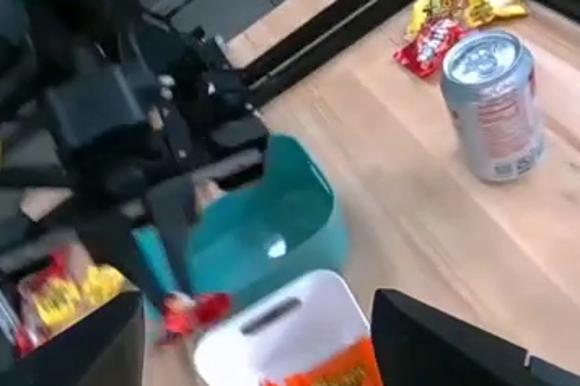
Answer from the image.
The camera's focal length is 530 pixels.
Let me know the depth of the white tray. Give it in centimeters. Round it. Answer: Somewhere near 45 centimeters.
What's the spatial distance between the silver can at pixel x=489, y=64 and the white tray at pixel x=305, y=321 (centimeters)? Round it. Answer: Roughly 25 centimeters in a straight line.
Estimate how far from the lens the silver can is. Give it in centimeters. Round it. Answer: About 39 centimeters.
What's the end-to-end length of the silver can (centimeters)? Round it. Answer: About 13 centimeters.
